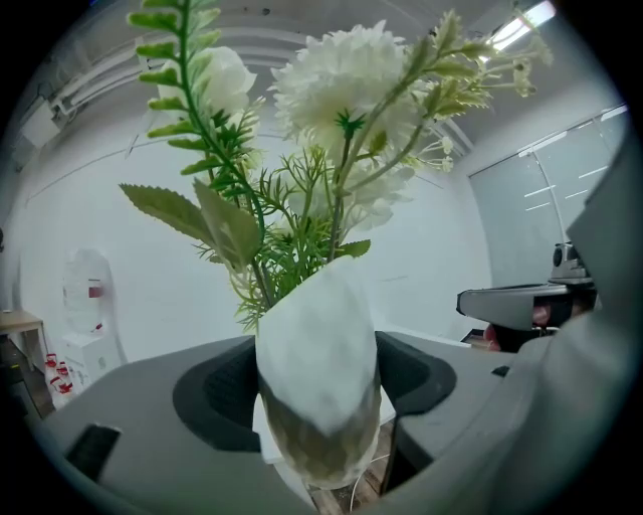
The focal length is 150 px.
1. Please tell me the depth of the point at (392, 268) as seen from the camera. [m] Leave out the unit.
1.21
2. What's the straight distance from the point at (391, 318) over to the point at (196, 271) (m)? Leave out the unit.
1.44
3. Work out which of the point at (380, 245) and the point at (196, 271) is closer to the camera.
point at (196, 271)
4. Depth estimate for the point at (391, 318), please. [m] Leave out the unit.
1.14
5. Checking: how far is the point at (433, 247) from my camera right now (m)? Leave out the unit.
1.47
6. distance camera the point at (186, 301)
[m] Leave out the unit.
0.70
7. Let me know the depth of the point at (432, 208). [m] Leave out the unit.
1.60
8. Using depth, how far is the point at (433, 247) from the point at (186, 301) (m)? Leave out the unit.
2.22
